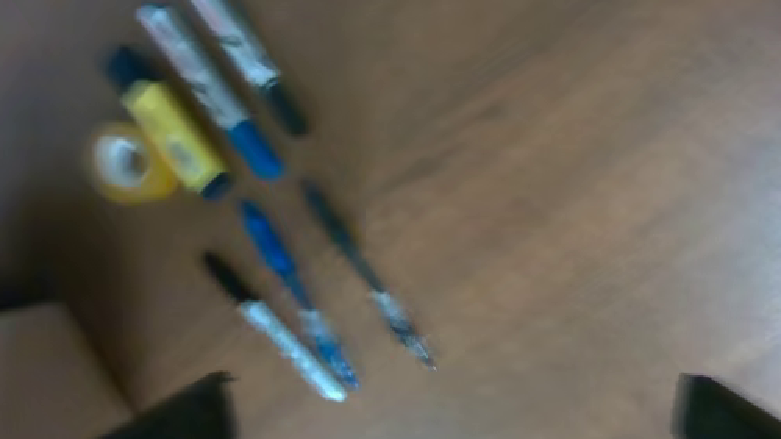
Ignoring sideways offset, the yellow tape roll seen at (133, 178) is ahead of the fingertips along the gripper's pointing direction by 25.1cm.
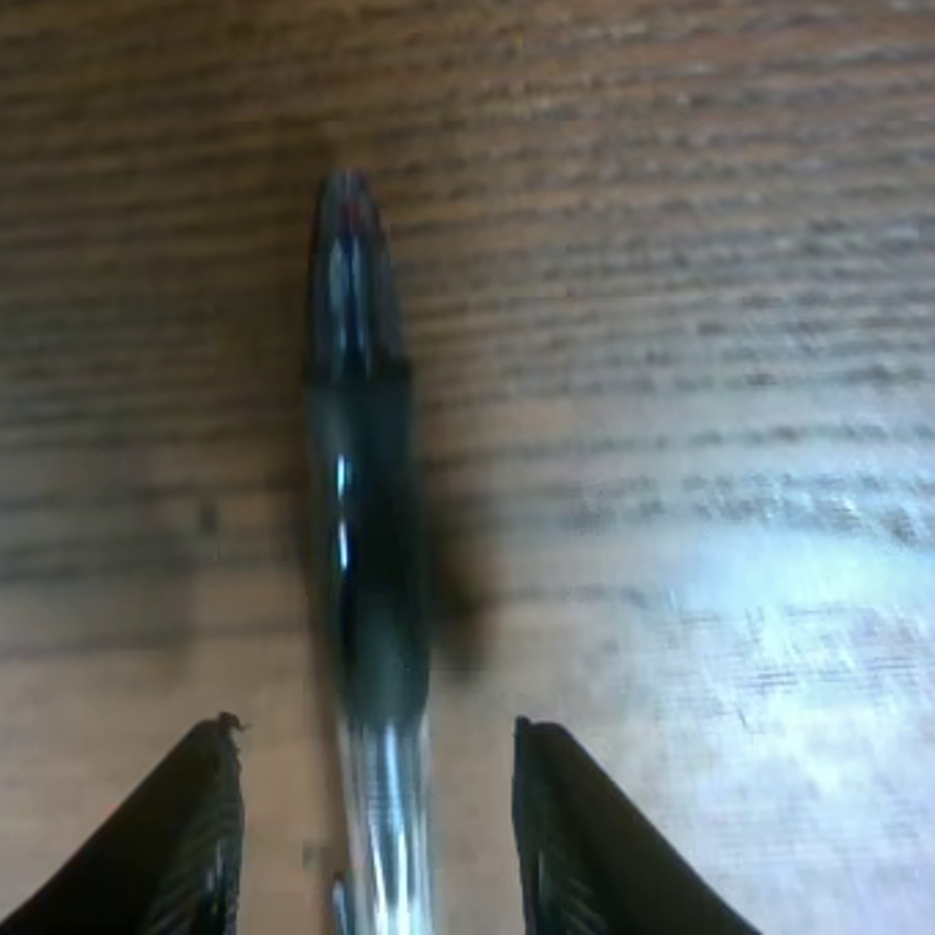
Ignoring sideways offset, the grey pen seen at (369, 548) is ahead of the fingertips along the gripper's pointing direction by 0.8cm.
